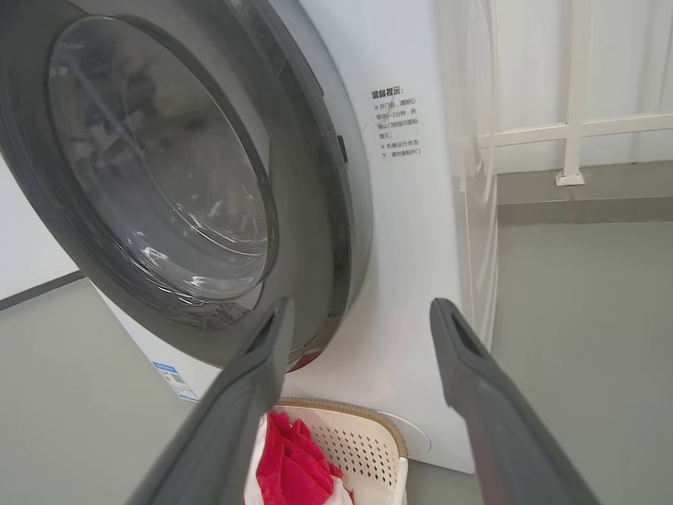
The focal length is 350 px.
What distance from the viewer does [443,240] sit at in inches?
10.57

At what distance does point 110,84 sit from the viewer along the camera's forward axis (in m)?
0.353

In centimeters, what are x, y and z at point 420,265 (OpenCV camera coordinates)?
(7.2, 1.1, 29.0)

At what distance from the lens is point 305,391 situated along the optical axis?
0.481m

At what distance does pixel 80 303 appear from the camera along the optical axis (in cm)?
124.2

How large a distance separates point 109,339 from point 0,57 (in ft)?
2.885

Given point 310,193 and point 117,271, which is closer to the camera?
point 310,193

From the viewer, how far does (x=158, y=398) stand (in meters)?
0.762

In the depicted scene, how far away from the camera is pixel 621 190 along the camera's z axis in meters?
0.840

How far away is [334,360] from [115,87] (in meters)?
0.381

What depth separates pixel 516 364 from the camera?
0.583 metres

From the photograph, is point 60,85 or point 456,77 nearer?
point 456,77

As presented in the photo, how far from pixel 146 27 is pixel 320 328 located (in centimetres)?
27.3

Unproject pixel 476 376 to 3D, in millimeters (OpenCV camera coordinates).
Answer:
(29, 25, 69)

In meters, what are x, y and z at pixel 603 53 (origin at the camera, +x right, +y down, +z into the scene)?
(0.675, -0.504, 0.813)

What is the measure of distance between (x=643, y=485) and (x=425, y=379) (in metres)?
0.314

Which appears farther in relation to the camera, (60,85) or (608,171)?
(608,171)

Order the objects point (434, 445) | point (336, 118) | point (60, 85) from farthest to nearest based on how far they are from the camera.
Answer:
point (434, 445) → point (60, 85) → point (336, 118)

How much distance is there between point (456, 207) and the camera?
0.258 m

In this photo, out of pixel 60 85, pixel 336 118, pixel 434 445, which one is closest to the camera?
pixel 336 118

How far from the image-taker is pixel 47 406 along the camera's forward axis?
0.844 m

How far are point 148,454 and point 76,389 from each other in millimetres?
386

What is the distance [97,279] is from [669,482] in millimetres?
774
